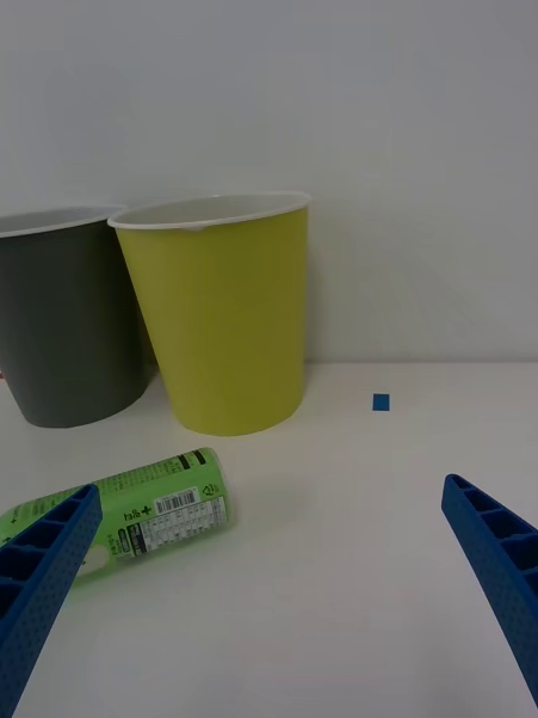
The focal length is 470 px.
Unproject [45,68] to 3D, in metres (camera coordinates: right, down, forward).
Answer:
(-0.257, -0.334, 0.535)

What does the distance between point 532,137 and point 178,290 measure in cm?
40.1

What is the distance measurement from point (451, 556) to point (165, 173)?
0.508 meters

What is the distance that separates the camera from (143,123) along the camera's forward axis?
54.7 cm

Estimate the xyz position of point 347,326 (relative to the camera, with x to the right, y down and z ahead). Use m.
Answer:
(0.103, -0.042, 0.617)

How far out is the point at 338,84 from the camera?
494 millimetres

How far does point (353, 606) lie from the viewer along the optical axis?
1.014ft

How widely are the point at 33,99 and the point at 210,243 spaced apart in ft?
1.156

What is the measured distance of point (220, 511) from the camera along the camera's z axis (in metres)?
0.359

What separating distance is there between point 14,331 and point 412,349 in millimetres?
471

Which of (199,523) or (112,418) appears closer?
(199,523)

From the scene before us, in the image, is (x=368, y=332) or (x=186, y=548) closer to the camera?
(x=186, y=548)

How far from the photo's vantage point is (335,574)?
1.095 ft

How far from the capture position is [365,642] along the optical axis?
28.7 centimetres

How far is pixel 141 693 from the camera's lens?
0.270m

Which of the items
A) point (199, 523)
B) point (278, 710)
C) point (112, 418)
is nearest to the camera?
point (278, 710)

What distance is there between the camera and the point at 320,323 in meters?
0.623

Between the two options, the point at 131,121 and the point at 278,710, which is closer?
the point at 278,710

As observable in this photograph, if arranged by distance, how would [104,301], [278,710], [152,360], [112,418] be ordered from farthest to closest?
1. [152,360]
2. [112,418]
3. [104,301]
4. [278,710]

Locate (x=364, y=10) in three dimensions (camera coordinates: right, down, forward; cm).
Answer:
(9.5, -34.6, 46.1)

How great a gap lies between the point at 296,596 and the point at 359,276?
1.270 feet

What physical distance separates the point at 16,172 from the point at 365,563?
0.615m

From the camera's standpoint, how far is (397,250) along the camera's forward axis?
0.563 m
